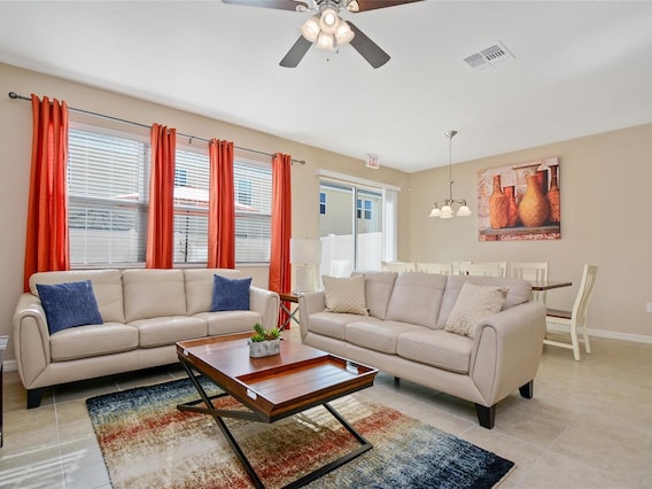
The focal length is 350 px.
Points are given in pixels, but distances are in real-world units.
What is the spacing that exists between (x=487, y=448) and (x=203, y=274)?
3051mm

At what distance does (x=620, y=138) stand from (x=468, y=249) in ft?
8.31

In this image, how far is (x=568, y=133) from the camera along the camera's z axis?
471 centimetres

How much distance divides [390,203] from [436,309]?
4019 mm

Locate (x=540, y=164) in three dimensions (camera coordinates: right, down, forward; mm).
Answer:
(3170, -1179, 5174)

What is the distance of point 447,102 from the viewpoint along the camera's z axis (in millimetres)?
3820

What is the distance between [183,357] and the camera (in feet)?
7.79

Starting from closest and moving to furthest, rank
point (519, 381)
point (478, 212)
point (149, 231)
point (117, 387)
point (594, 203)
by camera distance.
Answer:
1. point (519, 381)
2. point (117, 387)
3. point (149, 231)
4. point (594, 203)
5. point (478, 212)

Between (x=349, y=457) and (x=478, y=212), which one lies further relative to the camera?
(x=478, y=212)

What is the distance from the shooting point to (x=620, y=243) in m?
4.52

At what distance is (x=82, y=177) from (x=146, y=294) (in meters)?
1.40

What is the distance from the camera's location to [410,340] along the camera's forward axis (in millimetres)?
2609

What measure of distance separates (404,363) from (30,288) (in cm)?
326

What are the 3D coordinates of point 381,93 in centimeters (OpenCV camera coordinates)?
(58, -156, 365)

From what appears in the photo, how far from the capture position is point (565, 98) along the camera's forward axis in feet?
12.0

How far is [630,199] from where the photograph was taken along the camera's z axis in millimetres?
4454

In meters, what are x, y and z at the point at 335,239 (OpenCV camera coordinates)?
(0.17, -0.09, 5.99)

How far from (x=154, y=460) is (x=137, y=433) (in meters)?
0.35

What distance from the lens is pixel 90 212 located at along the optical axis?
12.1 ft

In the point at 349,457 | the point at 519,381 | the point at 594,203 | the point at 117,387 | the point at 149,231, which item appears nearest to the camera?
the point at 349,457

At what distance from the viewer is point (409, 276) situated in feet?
11.5

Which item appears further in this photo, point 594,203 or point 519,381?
point 594,203
